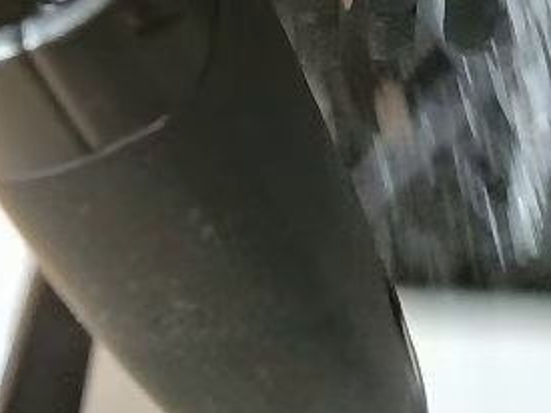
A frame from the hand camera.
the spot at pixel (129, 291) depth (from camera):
7.4 centimetres
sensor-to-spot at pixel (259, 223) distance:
6.8 centimetres
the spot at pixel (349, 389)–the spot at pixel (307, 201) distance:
3.3 centimetres
